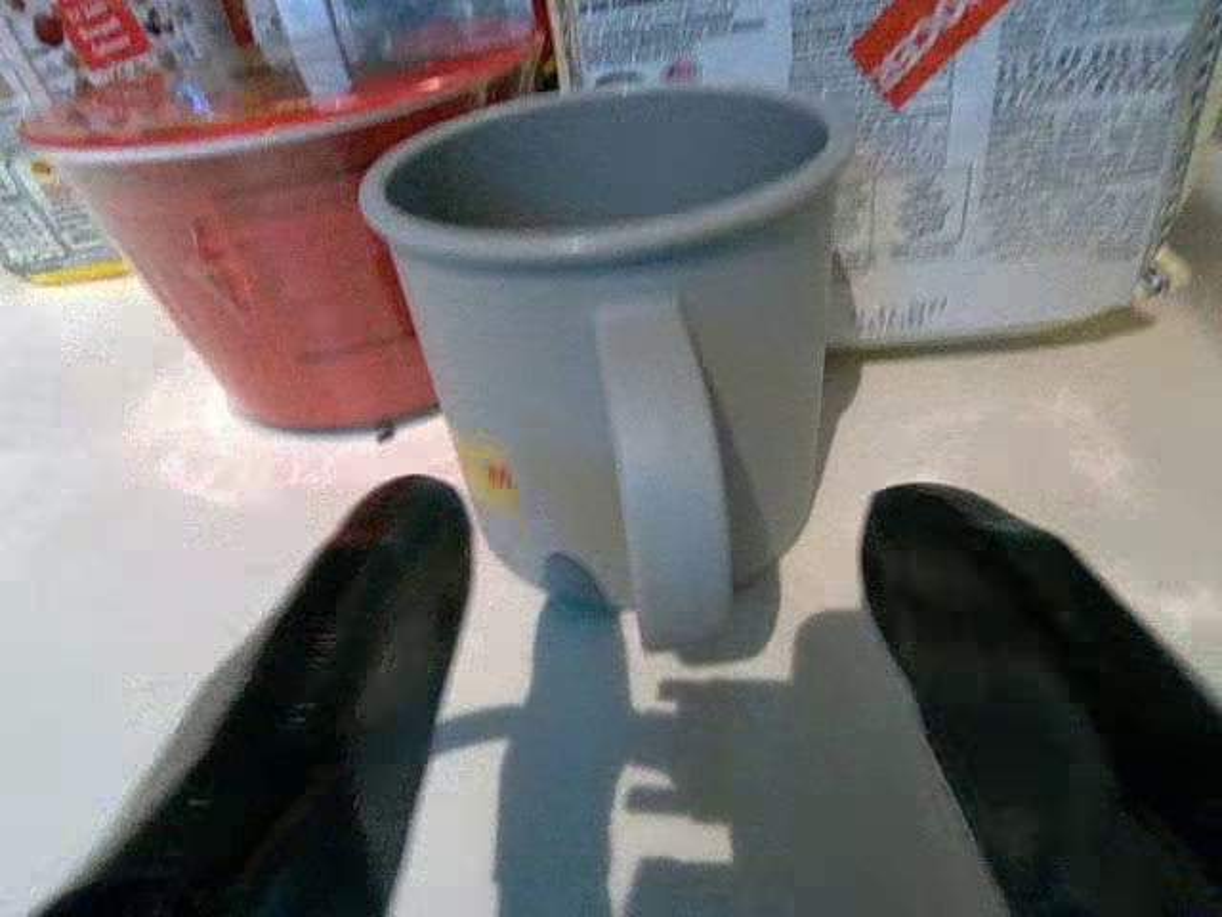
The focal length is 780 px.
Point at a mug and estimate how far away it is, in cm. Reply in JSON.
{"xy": [613, 256], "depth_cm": 10.1}
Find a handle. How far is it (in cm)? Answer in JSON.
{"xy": [663, 438], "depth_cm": 9.5}
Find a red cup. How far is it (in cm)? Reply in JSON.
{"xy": [235, 218], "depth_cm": 16.7}
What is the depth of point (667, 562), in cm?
9.6
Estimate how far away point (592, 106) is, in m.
0.162
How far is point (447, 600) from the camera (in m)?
0.098
